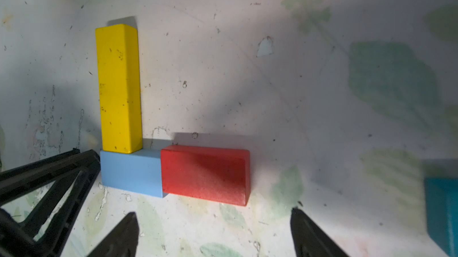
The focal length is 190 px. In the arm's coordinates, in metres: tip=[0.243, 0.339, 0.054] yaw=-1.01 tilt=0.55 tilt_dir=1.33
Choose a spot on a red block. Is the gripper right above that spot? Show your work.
Red block: at (204, 174)
Where the gripper would land: (225, 192)
Gap right in the image: about -0.014 m
Gap up in the image: about 0.009 m
Image right, in the arm's axes = (cos(yaw), sin(yaw)) = (cos(-1.01), sin(-1.01)) = (0.532, -0.847)
Image up, in the arm's axes = (-sin(yaw), cos(yaw)) = (0.847, 0.532)
Move = gap right * image right + gap up * image up = -0.014 * (0.532, -0.847) + 0.009 * (0.847, 0.532) = (0.000, 0.017) m
Target = tip + move = (0.243, 0.339) + (0.000, 0.017) = (0.243, 0.356) m
Length of the move = sqrt(0.000^2 + 0.017^2) = 0.017 m
Lined up (within 0.02 m)? 0.017 < 0.02, so yes
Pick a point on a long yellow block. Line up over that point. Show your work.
Long yellow block: at (118, 88)
Where the gripper would land: (225, 192)
Gap right in the image: about -0.083 m
Gap up in the image: about 0.059 m
Image right, in the arm's axes = (cos(yaw), sin(yaw)) = (cos(-1.01), sin(-1.01)) = (0.532, -0.847)
Image up, in the arm's axes = (-sin(yaw), cos(yaw)) = (0.847, 0.532)
Move = gap right * image right + gap up * image up = -0.083 * (0.532, -0.847) + 0.059 * (0.847, 0.532) = (0.006, 0.102) m
Target = tip + move = (0.243, 0.339) + (0.006, 0.102) = (0.249, 0.441) m
Length of the move = sqrt(0.006^2 + 0.102^2) = 0.102 m
Lined up before the move (within 0.02 m)? 0.102 >= 0.02, so no
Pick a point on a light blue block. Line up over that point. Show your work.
Light blue block: at (130, 174)
Where the gripper would land: (225, 192)
Gap right in the image: about -0.075 m
Gap up in the image: about -0.001 m
Image right, in the arm's axes = (cos(yaw), sin(yaw)) = (cos(-1.01), sin(-1.01)) = (0.532, -0.847)
Image up, in the arm's axes = (-sin(yaw), cos(yaw)) = (0.847, 0.532)
Move = gap right * image right + gap up * image up = -0.075 * (0.532, -0.847) + (-0.001) * (0.847, 0.532) = (-0.041, 0.063) m
Target = tip + move = (0.243, 0.339) + (-0.041, 0.063) = (0.202, 0.402) m
Length of the move = sqrt((-0.041)^2 + 0.063^2) = 0.075 m
Lined up before the move (within 0.02 m)? 0.075 >= 0.02, so no
